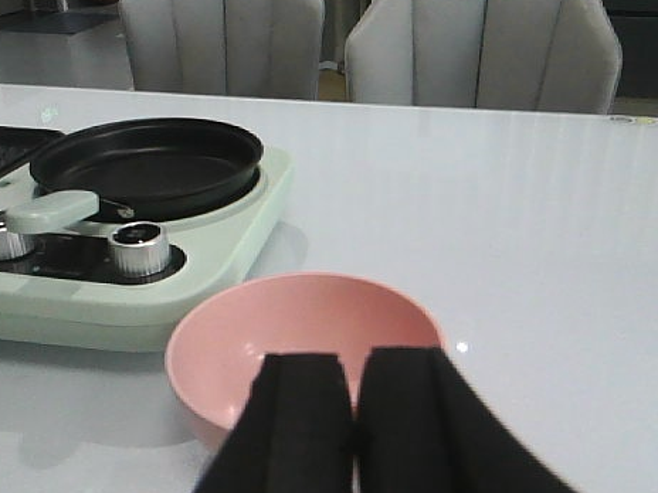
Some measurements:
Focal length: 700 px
depth to the pink bowl at [301, 320]: 39.3 centimeters.
deeper object, pixel [304, 485] vs pixel [275, 165]: Pixel [275, 165].
pixel [196, 366] camera distance: 35.0 centimeters.
pixel [186, 50] z distance from camera: 172.8 centimeters.
pixel [582, 92] distance from lens: 116.0 centimeters.
pixel [294, 248] observed depth: 54.6 centimeters.
distance between pixel [304, 485] and pixel [275, 165]: 47.0 centimeters.
depth reading for pixel [268, 299]: 38.8 centimeters.
